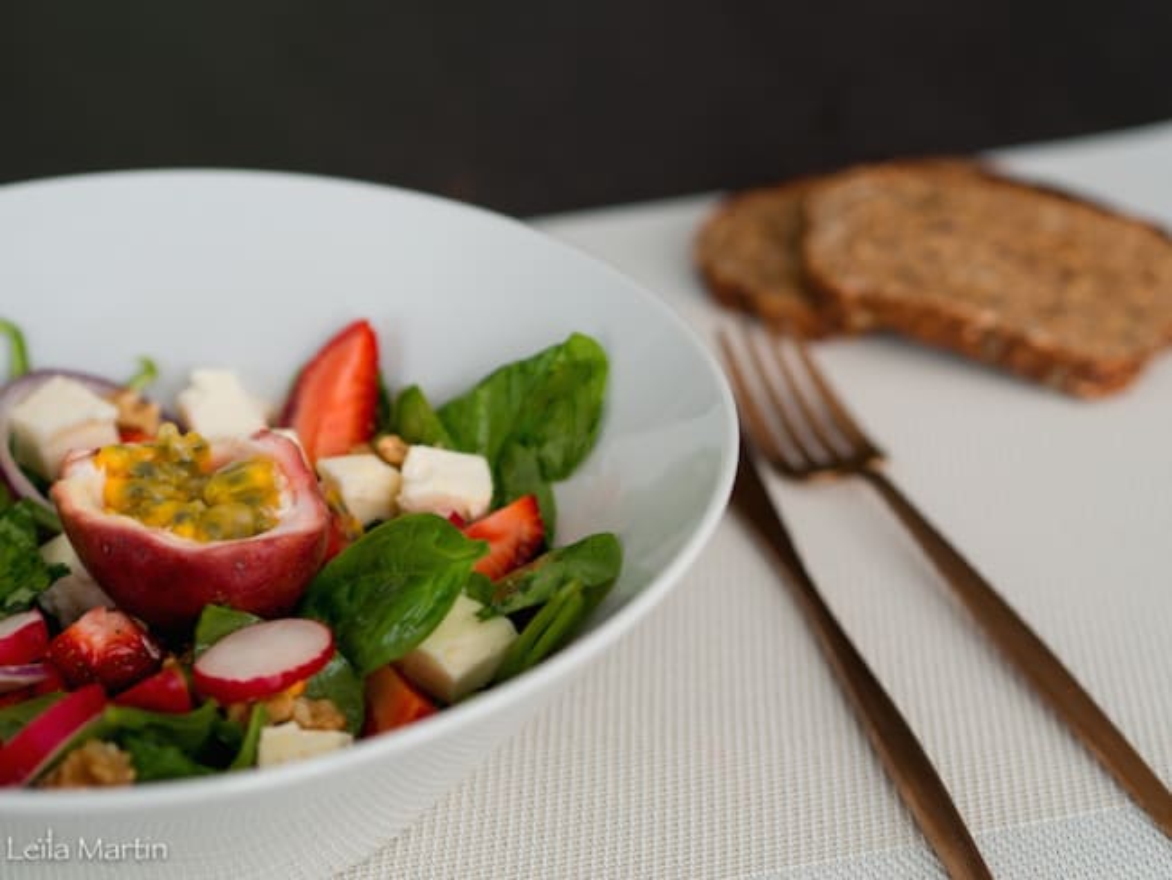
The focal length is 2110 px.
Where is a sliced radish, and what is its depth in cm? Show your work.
Location: (262, 659)
Edges: (195, 682), (332, 635)
Size in pixels = √((332 - 195)² + (682 - 635)²) = 145 px
Real size ≈ 2.6 cm
Depth = focal length × real size / size in pixels = 2110 × 2.6 / 145 = 37.8 cm
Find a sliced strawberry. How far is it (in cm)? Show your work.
Location: (336, 394)
Edges: (311, 460), (365, 321)
Size in pixels = √((365 - 311)² + (460 - 321)²) = 149 px
Real size ≈ 3.3 cm
Depth = focal length × real size / size in pixels = 2110 × 3.3 / 149 = 46.7 cm
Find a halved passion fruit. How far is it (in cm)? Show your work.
Location: (195, 523)
Edges: (58, 509), (325, 534)
Size in pixels = √((325 - 58)² + (534 - 509)²) = 268 px
Real size ≈ 5.1 cm
Depth = focal length × real size / size in pixels = 2110 × 5.1 / 268 = 40.2 cm
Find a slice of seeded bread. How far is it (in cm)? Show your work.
Location: (774, 255)
Edges: (709, 287), (969, 161)
Size in pixels = √((969 - 709)² + (287 - 161)²) = 289 px
Real size ≈ 8.6 cm
Depth = focal length × real size / size in pixels = 2110 × 8.6 / 289 = 62.8 cm
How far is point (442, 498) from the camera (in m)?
0.43
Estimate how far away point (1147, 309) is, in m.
0.59
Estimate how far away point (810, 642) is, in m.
0.46
